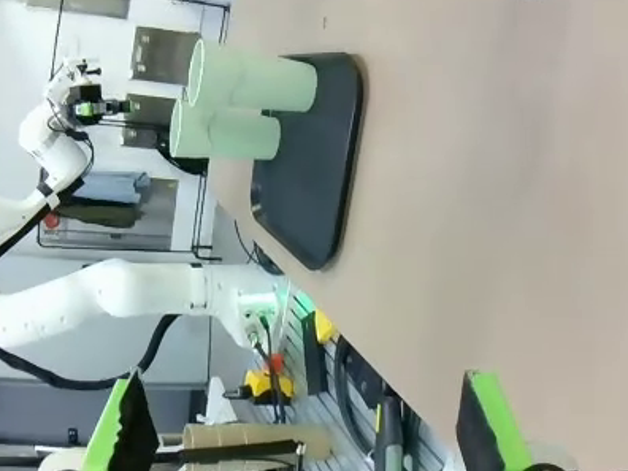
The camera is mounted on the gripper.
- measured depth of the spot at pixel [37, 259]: 4.203m.
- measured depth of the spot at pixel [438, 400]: 0.469m.
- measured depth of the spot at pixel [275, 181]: 0.876m.
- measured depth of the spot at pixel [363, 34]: 0.631m.
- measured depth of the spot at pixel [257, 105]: 0.735m.
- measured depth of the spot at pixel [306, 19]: 0.806m.
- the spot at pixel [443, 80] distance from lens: 0.487m.
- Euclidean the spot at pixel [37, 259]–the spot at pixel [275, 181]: 3.961m.
